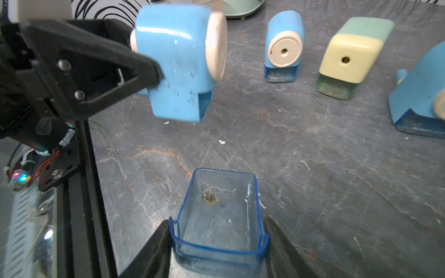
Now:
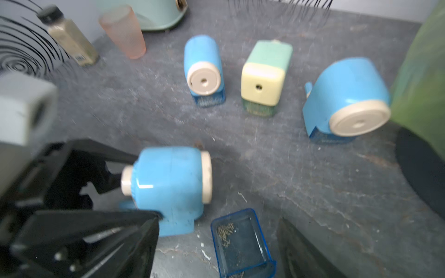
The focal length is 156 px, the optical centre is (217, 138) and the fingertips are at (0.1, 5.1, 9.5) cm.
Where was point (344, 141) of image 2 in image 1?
[444, 134]
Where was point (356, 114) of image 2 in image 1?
out of view
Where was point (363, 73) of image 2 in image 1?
out of view
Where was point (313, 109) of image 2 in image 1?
[408, 91]
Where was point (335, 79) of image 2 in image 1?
out of view
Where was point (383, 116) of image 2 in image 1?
out of view
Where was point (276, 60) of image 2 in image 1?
[374, 32]
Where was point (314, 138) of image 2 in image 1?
[402, 125]
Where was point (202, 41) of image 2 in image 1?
[289, 15]
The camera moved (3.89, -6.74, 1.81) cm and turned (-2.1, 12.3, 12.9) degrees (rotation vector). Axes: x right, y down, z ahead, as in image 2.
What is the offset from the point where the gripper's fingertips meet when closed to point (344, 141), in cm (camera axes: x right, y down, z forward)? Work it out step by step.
Match in image 1: (444, 134)
Lens distortion: small
With the camera's turn undone = (444, 134) rotated by (2.1, -12.3, -12.9) degrees = (359, 93)
Disparity in y = 93 − 141 = -48 px
Pixels from centre = 93 − 138 = -45 px
Depth = (focal length × move down − pixels from centre × move ahead) / disparity = (156 × (-6.74) − (-45) × 1.81) / (-48) = (-1051.44 − (-81.45)) / (-48) = -969.99 / (-48) = 20.2 cm
Right of the camera = (x − centre x) × depth / focal length = (344 − 217) × 20.2 / 156 = 16.4 cm
Down from the camera = (y − centre y) × depth / focal length = (141 − 138) × 20.2 / 156 = 0.4 cm
Offset = (right, down, depth) − fingertips = (16.4, 0.4, 20.2) − (0.1, 5.1, 9.5) = (16.3, -4.7, 10.7) cm
Would the fingertips close on that exact spot? no
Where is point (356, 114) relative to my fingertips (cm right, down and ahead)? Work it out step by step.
Match in image 1: out of view, so can't triangulate
Depth ≈ 15.2 cm
Right of the camera = (x − centre x) × depth / focal length = (356 − 217) × 15.2 / 156 = 13.5 cm
Down from the camera = (y − centre y) × depth / focal length = (114 − 138) × 15.2 / 156 = -2.3 cm
Offset = (right, down, depth) − fingertips = (13.5, -2.3, 15.2) − (0.1, 5.1, 9.5) = (13.4, -7.4, 5.7) cm
Would the fingertips close on that exact spot? no
